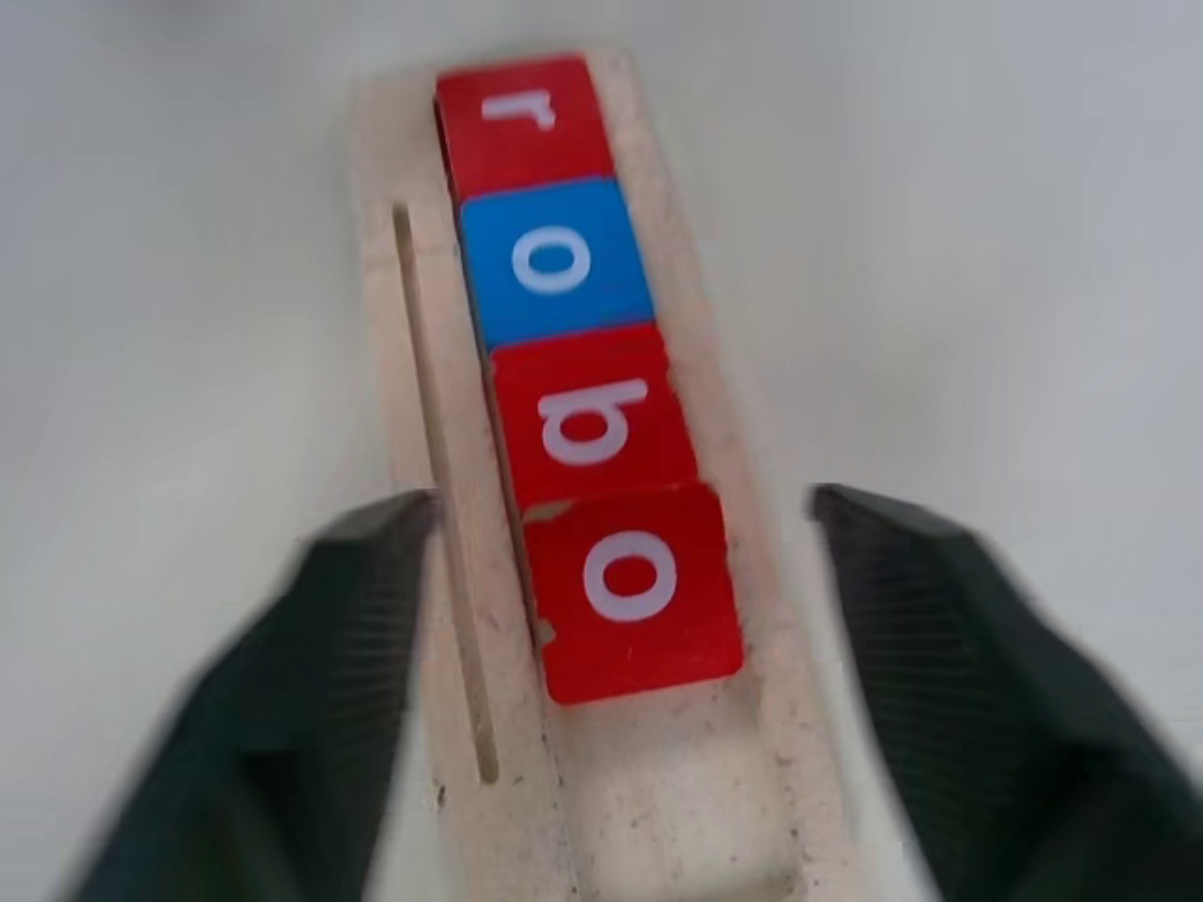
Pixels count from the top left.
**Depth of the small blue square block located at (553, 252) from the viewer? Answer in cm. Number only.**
12.5

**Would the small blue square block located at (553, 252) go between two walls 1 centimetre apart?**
No.

